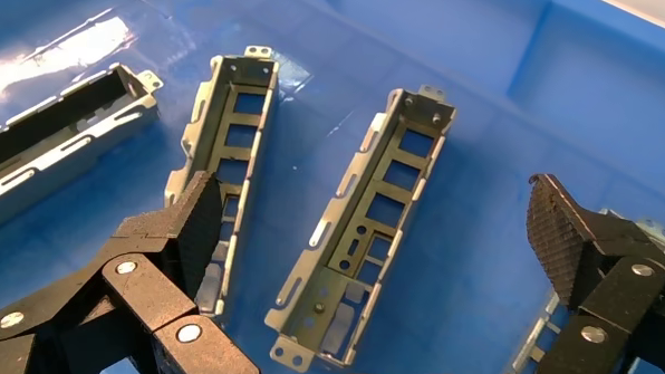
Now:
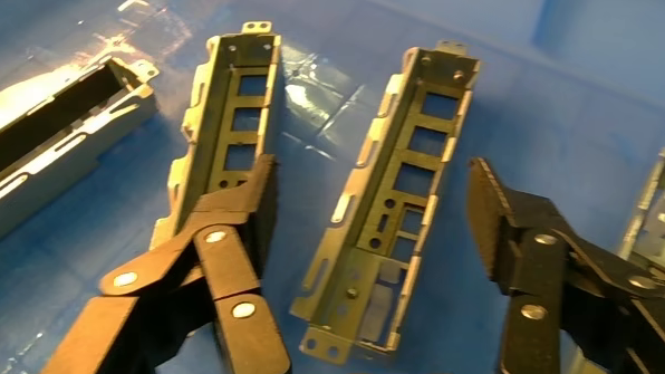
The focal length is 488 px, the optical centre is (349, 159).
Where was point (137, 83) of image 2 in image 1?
[142, 92]
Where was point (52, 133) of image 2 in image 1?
[58, 128]
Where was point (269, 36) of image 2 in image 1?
[269, 61]
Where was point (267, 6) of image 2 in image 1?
[269, 25]
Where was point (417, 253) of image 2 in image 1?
[379, 281]
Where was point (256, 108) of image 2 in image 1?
[250, 126]
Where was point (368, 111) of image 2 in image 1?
[352, 140]
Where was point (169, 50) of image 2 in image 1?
[173, 60]
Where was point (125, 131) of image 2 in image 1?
[126, 134]
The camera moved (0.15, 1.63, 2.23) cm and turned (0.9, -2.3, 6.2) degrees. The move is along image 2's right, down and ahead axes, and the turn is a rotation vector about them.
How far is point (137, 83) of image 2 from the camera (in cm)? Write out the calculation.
Match in image 1: (142, 92)
Lens distortion: small
With the camera's turn undone = (142, 92) rotated by (-0.9, 2.3, -6.2) degrees = (160, 122)
Disparity in y = 122 − 83 = 39 px
Pixels from centre = 122 − 159 = -37 px
Depth = (focal length × move down − pixels from centre × move ahead) / disparity = (488 × 1.63 − (-37) × 2.23) / 39 = (795.44 − (-82.51)) / 39 = 877.95 / 39 = 22.5 cm
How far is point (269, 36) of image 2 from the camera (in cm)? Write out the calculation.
Match in image 1: (269, 61)
Lens distortion: small
With the camera's turn undone = (269, 61) rotated by (-0.9, 2.3, -6.2) degrees = (280, 78)
Disparity in y = 78 − 36 = 42 px
Pixels from centre = 78 − 159 = -81 px
Depth = (focal length × move down − pixels from centre × move ahead) / disparity = (488 × 1.63 − (-81) × 2.23) / 42 = (795.44 − (-180.63)) / 42 = 976.07 / 42 = 23.2 cm
